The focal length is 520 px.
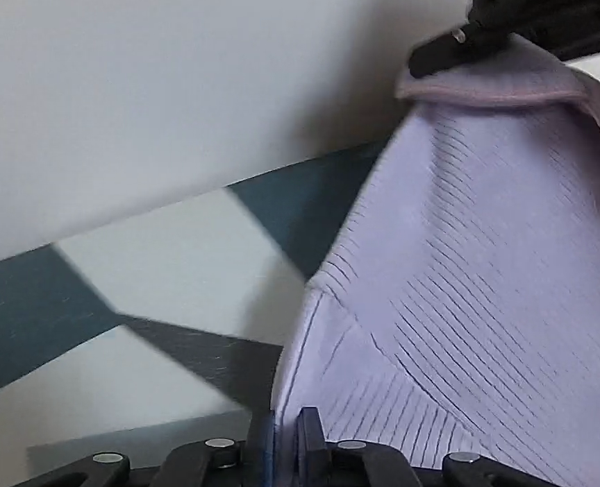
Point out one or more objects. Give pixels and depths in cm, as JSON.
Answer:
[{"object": "pale lilac ribbed garment", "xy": [524, 325], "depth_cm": 19.0}]

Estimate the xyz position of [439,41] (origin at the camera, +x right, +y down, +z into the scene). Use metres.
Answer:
(0.064, -0.094, 0.220)

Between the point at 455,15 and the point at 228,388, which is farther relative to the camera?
the point at 455,15

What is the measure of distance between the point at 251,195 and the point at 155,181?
0.05 metres

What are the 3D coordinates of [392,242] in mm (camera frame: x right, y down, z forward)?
(36, -1, 200)

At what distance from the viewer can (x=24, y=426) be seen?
166 mm

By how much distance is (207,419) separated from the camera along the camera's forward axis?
0.17 meters

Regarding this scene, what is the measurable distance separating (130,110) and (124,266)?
75 mm

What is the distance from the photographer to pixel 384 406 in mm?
166

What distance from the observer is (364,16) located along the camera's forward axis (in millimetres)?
259

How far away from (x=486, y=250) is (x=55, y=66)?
0.660ft

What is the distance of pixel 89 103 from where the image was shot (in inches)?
8.64

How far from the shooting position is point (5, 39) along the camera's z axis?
0.591 feet

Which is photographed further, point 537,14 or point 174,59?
point 174,59

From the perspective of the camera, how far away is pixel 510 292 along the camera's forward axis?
198mm

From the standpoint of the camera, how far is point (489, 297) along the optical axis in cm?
19.6

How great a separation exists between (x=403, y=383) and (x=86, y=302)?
0.14 m

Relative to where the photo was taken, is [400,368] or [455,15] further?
[455,15]
